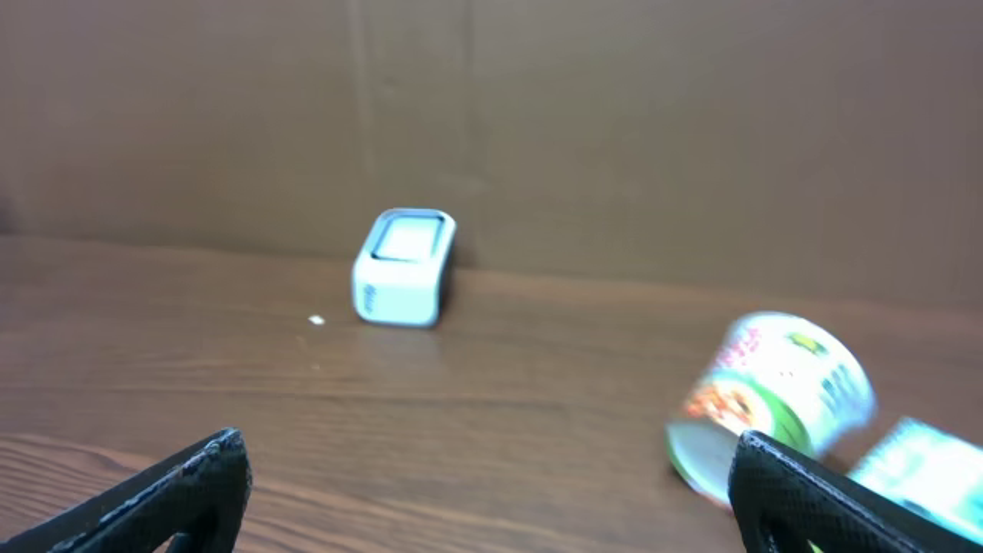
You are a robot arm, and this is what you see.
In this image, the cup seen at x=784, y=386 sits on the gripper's right.
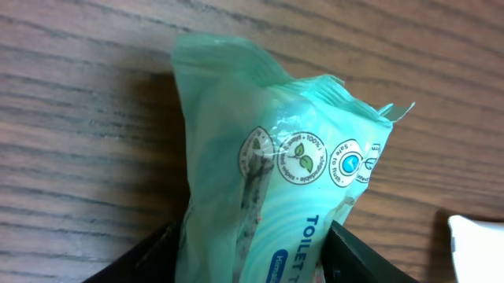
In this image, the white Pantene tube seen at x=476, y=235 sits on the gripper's right.
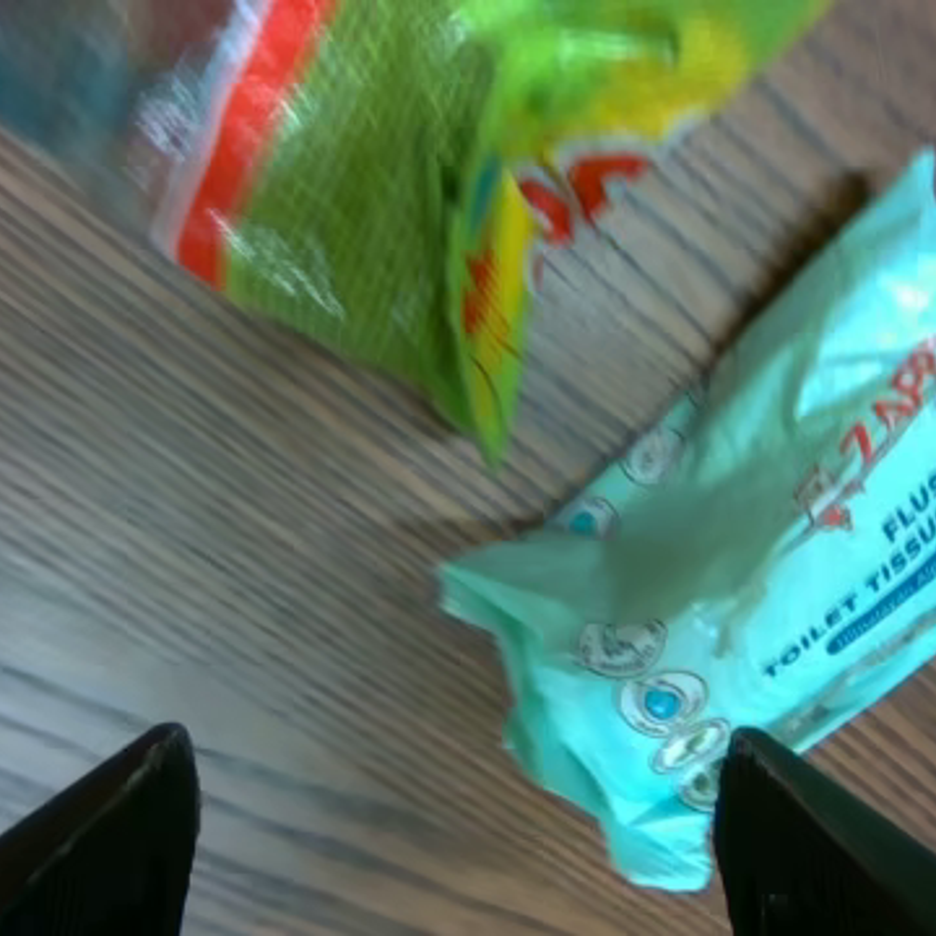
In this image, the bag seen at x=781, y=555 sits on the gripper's right.
